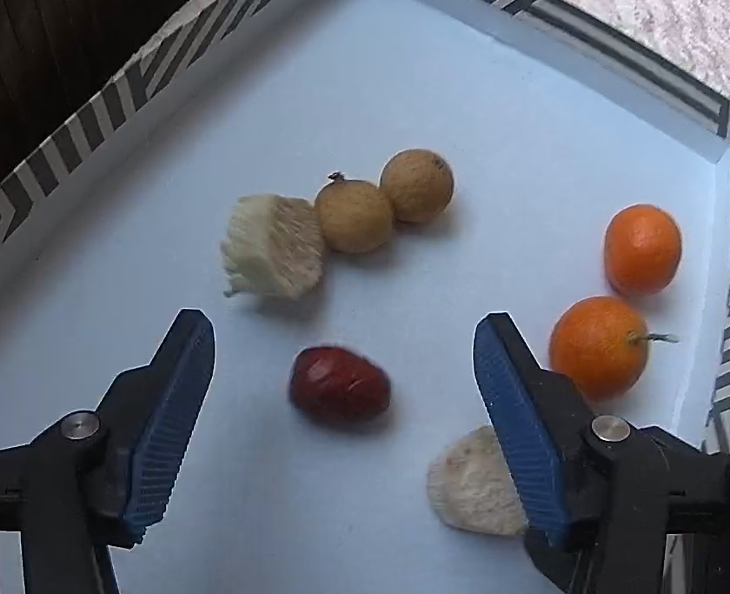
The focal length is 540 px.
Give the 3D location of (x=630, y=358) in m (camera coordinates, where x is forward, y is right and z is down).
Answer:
(0.141, 0.076, 0.020)

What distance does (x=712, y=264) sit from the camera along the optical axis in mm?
193

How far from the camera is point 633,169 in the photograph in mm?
210

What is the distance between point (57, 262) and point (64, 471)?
0.347 feet

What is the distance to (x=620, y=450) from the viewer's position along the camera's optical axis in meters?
0.076

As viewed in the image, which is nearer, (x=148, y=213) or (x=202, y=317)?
(x=202, y=317)

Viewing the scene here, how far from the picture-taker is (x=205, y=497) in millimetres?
136

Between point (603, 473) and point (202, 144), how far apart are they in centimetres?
16.3

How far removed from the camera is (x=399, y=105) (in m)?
0.203

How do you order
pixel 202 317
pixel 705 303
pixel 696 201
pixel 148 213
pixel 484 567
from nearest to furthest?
pixel 202 317 → pixel 484 567 → pixel 148 213 → pixel 705 303 → pixel 696 201

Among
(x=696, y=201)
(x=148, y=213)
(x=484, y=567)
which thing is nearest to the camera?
(x=484, y=567)

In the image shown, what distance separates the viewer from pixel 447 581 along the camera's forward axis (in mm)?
136

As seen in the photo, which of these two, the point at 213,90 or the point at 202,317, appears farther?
the point at 213,90

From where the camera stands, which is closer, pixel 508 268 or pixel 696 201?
pixel 508 268

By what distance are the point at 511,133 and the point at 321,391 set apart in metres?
0.135

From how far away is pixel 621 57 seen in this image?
20.8cm

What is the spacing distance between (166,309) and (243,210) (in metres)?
0.040

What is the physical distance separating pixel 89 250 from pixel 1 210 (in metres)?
0.035

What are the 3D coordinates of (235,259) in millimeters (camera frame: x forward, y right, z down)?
(143, -35, -10)

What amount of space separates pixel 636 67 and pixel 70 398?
0.850ft

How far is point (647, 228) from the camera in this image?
0.160 m

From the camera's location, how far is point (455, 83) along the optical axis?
0.700ft

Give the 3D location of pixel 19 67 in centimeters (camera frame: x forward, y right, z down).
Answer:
(25.0, -20.8, -12.8)
